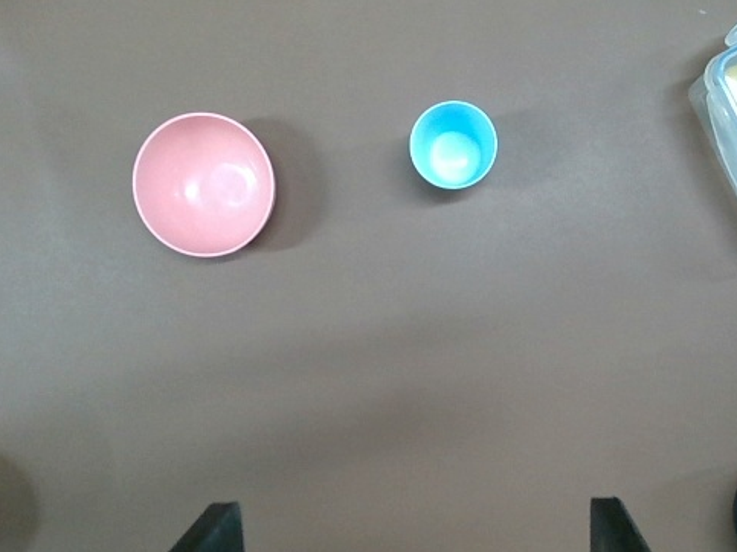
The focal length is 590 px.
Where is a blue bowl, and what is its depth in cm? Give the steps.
Pixel: (452, 138)
Endpoints: (409, 144), (496, 144)
Span in pixels = 496 - 409 = 87 px
Physical span ≈ 8.0 cm
Depth = focal length * physical span / span in pixels = 590 * 8.0 / 87 = 54.3 cm
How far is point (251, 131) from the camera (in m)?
0.594
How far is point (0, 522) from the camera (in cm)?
64.0
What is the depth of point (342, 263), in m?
0.605
